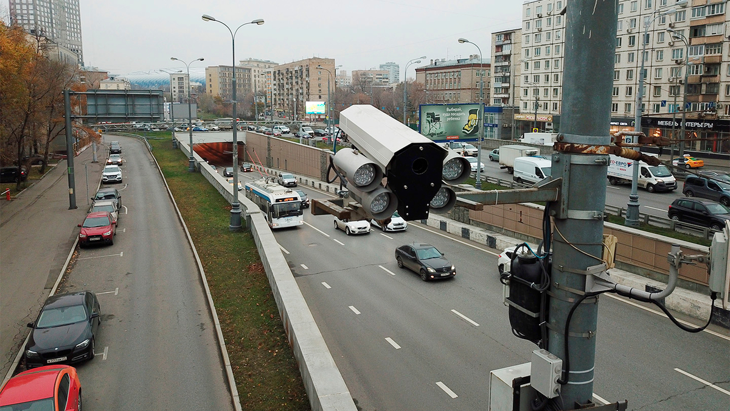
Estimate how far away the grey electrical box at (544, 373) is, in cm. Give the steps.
Edges: (547, 351), (544, 396)
True size ≈ 31.6 cm
Size in the image = sqrt((547 - 544)^2 + (396 - 351)^2) = 45 px
Focal length ≈ 530 px
Depth = focal length * true size / size in the image = 530 * 31.6 / 45 = 372.2 cm
